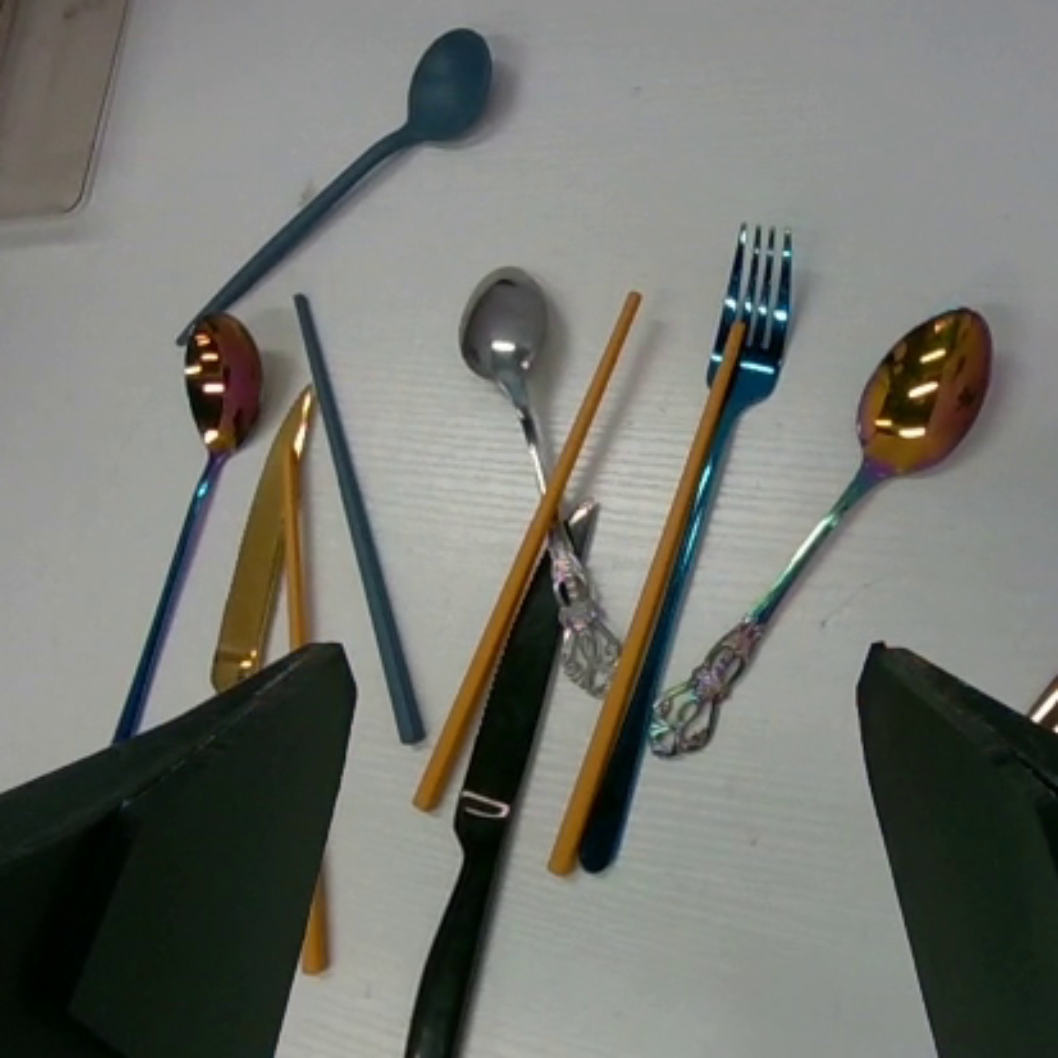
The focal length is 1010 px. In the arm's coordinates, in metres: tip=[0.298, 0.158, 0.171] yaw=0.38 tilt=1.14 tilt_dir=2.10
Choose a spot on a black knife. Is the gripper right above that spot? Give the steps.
Black knife: at (523, 672)
Going straight down, the gripper lands at: (781, 732)
Offset right in the image ≈ -0.083 m
Offset up in the image ≈ 0.020 m
Image right, in the arm's axes = (cos(yaw), sin(yaw)) = (cos(0.38), sin(0.38)) = (0.929, 0.371)
Image up, in the arm's axes = (-sin(yaw), cos(yaw)) = (-0.371, 0.929)
Move = offset right × image right + offset up × image up = -0.083 × (0.929, 0.371) + 0.020 × (-0.371, 0.929) = (-0.085, -0.012) m
Goal = tip + move = (0.298, 0.158) + (-0.085, -0.012) = (0.213, 0.146) m
Distance to move = √((-0.085)² + (-0.012)²) = 0.086 m
Lined up (within 0.02 m)? 0.086 ≥ 0.02, so no
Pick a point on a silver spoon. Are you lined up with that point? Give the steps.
Silver spoon: at (500, 326)
Going straight down, the gripper lands at: (781, 732)
Offset right in the image ≈ -0.090 m
Offset up in the image ≈ 0.141 m
Image right, in the arm's axes = (cos(yaw), sin(yaw)) = (cos(0.38), sin(0.38)) = (0.929, 0.371)
Image up, in the arm's axes = (-sin(yaw), cos(yaw)) = (-0.371, 0.929)
Move = offset right × image right + offset up × image up = -0.090 × (0.929, 0.371) + 0.141 × (-0.371, 0.929) = (-0.136, 0.098) m
Goal = tip + move = (0.298, 0.158) + (-0.136, 0.098) = (0.162, 0.256) m
Distance to move = √((-0.136)² + 0.098²) = 0.168 m
Lined up (within 0.02 m)? 0.168 ≥ 0.02, so no
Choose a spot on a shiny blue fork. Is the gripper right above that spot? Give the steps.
Shiny blue fork: at (756, 298)
Going straight down, the gripper lands at: (781, 732)
Offset right in the image ≈ 0.000 m
Offset up in the image ≈ 0.140 m
Image right, in the arm's axes = (cos(yaw), sin(yaw)) = (cos(0.38), sin(0.38)) = (0.929, 0.371)
Image up, in the arm's axes = (-sin(yaw), cos(yaw)) = (-0.371, 0.929)
Move = offset right × image right + offset up × image up = 0.000 × (0.929, 0.371) + 0.140 × (-0.371, 0.929) = (-0.052, 0.130) m
Goal = tip + move = (0.298, 0.158) + (-0.052, 0.130) = (0.246, 0.288) m
Distance to move = √((-0.052)² + 0.130²) = 0.140 m
Lined up (within 0.02 m)? 0.140 ≥ 0.02, so no
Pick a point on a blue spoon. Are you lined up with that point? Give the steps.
Blue spoon: at (449, 83)
Going straight down, the gripper lands at: (781, 732)
Offset right in the image ≈ -0.112 m
Offset up in the image ≈ 0.244 m
Image right, in the arm's axes = (cos(yaw), sin(yaw)) = (cos(0.38), sin(0.38)) = (0.929, 0.371)
Image up, in the arm's axes = (-sin(yaw), cos(yaw)) = (-0.371, 0.929)
Move = offset right × image right + offset up × image up = -0.112 × (0.929, 0.371) + 0.244 × (-0.371, 0.929) = (-0.195, 0.185) m
Goal = tip + move = (0.298, 0.158) + (-0.195, 0.185) = (0.103, 0.343) m
Distance to move = √((-0.195)² + 0.185²) = 0.269 m
Lined up (within 0.02 m)? 0.269 ≥ 0.02, so no
